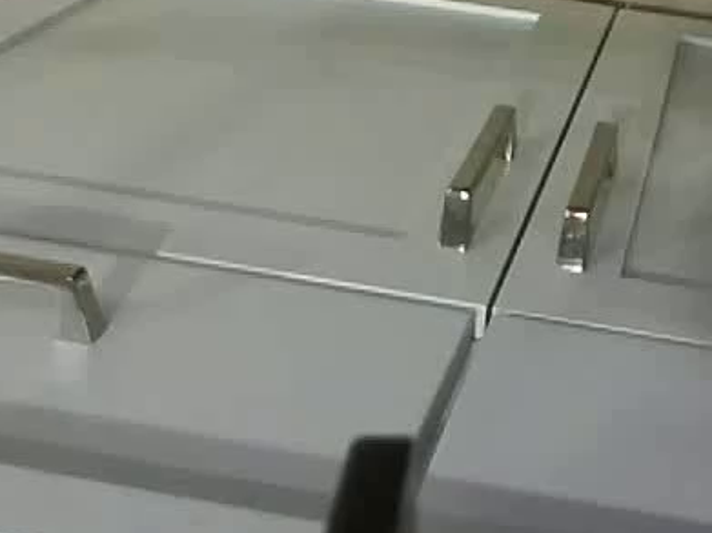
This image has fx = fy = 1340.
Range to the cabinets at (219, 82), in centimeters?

Looks like 93 centimeters.

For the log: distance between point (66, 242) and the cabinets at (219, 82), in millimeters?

272 millimeters

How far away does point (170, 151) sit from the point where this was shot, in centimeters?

I'd estimate 81 centimeters.

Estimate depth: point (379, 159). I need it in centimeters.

The camera is 81 centimeters from point (379, 159).

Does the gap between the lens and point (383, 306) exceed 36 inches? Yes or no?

no

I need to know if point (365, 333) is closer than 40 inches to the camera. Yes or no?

yes

